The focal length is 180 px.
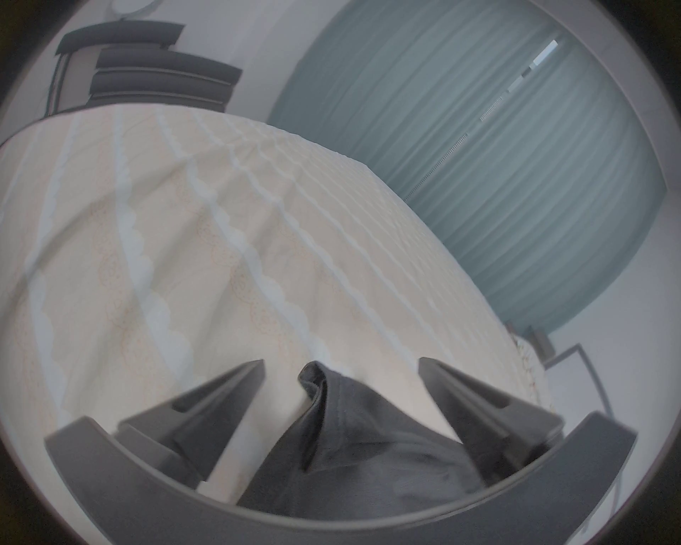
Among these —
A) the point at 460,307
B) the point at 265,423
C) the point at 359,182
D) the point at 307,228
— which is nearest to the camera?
the point at 265,423

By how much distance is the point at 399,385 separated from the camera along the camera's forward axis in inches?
5.74

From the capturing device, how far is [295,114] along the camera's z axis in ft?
4.432

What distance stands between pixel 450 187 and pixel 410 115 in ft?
1.925

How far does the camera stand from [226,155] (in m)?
0.197

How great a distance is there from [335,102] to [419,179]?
94.5 centimetres

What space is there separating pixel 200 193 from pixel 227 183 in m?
0.039

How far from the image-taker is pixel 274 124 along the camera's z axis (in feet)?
4.839

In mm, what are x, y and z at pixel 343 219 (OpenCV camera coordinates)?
(6, -83, 286)

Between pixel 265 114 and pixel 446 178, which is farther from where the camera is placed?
pixel 265 114

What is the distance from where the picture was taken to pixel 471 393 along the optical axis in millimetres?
55

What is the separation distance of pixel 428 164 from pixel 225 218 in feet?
4.504

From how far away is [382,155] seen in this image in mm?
1200

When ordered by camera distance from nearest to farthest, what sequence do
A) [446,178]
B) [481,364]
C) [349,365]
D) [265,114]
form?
[349,365], [481,364], [446,178], [265,114]

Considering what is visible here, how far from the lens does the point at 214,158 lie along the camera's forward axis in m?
0.177

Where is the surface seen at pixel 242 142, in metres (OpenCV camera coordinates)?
(-0.166, -0.221, 0.250)

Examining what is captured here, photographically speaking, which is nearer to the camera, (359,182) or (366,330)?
(366,330)

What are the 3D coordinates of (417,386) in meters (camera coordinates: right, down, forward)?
(0.078, 0.114, 0.158)

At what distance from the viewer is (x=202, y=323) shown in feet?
0.284

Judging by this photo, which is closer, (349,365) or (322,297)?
(349,365)

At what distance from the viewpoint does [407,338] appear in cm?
19.5

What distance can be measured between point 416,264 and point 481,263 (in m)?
1.158

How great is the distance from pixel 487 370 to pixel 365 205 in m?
0.466
